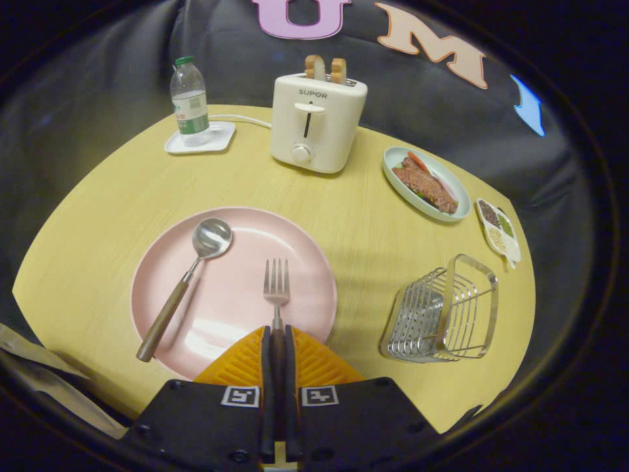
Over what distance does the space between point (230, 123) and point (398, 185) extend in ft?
1.355

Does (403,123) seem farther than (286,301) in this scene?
Yes

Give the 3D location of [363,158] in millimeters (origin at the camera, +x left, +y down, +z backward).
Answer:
(-110, -187, -421)

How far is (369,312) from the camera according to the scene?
0.756ft

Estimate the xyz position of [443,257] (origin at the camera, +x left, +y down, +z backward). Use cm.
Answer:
(-21.0, 3.7, -29.9)

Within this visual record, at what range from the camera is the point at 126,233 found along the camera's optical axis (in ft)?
0.736

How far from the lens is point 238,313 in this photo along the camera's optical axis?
0.645 feet

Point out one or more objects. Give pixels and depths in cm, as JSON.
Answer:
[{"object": "small white tray", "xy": [220, 141], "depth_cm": 38.4}]

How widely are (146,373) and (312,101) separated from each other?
434 mm

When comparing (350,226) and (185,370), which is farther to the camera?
(350,226)

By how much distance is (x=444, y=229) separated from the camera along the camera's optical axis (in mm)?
338

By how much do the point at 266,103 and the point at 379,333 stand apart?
0.765 meters

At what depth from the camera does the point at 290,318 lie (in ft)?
0.660

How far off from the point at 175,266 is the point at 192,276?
0.088 ft

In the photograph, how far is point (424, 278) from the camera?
0.206 meters

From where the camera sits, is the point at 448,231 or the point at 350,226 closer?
the point at 350,226

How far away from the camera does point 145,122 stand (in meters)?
0.546

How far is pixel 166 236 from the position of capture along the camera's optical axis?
206mm
